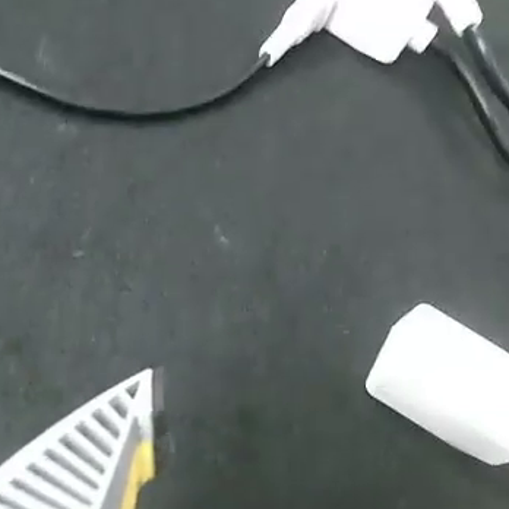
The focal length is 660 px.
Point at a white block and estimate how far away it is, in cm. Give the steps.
Position in the image: (460, 382)
Opposite edges: (443, 439), (499, 347)
Size in the image = sqrt((499 - 443)^2 + (439 - 347)^2) = 108 px
Actual size ≈ 3.4 cm
Distance = focal length * actual size / size in the image = 660 * 3.4 / 108 = 20.8 cm
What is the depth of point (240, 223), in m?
0.228
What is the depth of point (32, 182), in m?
0.214
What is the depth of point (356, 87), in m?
0.272
